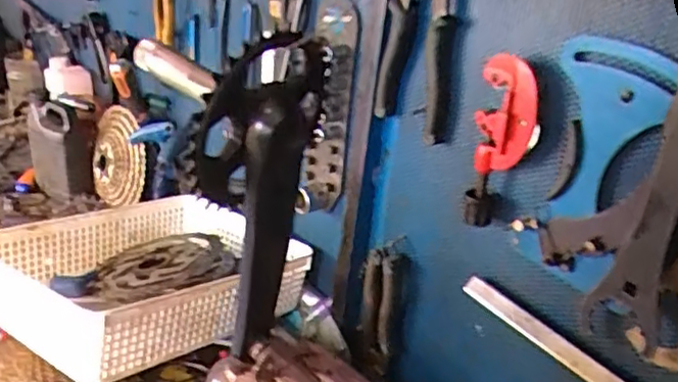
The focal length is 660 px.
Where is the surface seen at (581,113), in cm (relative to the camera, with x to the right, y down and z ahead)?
(18.7, -5.9, 51.1)

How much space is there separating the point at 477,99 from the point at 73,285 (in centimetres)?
48.6

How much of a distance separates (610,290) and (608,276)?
0.01 metres

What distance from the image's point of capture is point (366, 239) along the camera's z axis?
30.24 inches

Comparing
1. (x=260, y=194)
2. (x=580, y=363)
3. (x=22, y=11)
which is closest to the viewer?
(x=260, y=194)

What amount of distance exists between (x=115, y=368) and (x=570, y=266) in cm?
43.0

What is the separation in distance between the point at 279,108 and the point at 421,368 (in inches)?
16.73

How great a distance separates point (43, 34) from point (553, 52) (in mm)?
1230

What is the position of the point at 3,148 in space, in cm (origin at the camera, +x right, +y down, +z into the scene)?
(-66.8, -8.4, 132.2)

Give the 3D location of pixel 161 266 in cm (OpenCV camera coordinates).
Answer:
(-21.3, 9.0, 79.8)

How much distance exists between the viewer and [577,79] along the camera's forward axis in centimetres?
51.3

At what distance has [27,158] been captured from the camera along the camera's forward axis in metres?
1.30

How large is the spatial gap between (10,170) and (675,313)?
46.41 inches

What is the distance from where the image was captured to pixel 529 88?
526mm

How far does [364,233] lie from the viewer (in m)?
0.77

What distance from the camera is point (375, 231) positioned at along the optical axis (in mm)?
756

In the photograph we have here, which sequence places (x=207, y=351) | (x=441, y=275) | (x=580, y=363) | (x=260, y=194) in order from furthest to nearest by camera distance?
(x=207, y=351), (x=441, y=275), (x=580, y=363), (x=260, y=194)

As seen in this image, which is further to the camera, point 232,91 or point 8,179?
point 8,179

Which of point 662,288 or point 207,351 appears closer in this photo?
point 662,288

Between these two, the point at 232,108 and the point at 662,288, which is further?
the point at 662,288

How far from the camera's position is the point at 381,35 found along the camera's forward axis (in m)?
0.67

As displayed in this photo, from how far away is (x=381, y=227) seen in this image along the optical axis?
29.61 inches

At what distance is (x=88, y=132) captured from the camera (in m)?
1.19
